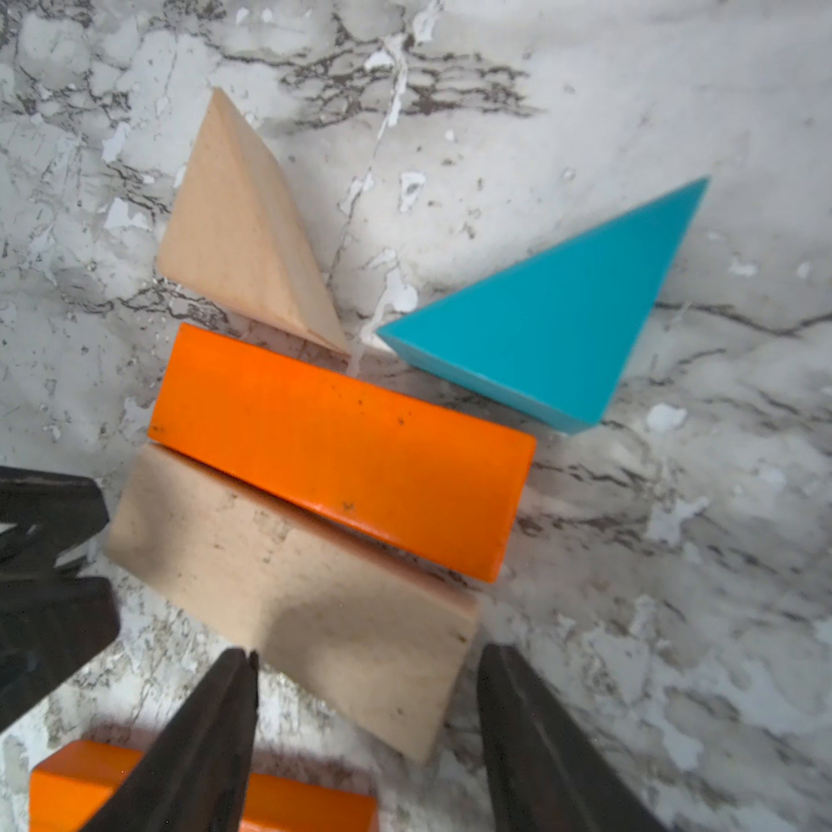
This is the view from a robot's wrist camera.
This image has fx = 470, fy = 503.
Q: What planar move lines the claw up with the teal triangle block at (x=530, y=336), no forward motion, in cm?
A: 2.8 centimeters to the right and 6.4 centimeters up in the end effector's frame.
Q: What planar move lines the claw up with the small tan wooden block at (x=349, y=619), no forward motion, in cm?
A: 0.1 centimeters to the left and 1.2 centimeters up in the end effector's frame.
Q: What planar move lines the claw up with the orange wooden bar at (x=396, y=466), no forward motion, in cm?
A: 0.8 centimeters to the right and 3.8 centimeters up in the end effector's frame.
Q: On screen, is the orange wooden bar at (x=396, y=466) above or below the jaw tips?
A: The orange wooden bar at (x=396, y=466) appears above the jaw tips in the 2D image.
